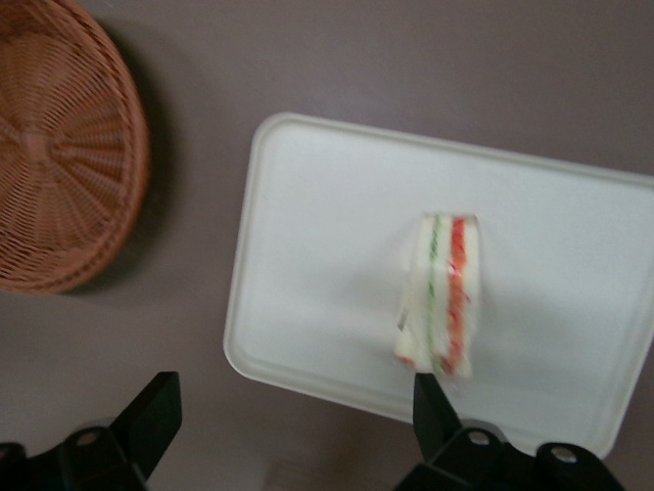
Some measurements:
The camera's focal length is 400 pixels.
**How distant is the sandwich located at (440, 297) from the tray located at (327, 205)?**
~5.3in

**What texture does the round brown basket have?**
The basket has a woven, wicker-like texture.

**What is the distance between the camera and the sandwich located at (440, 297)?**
~14.3in

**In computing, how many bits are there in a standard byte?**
Eight bits

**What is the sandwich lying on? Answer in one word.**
Tray

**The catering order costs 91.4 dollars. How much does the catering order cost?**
The catering order costs 91.4 dollars.

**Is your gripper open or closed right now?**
My gripper is open.

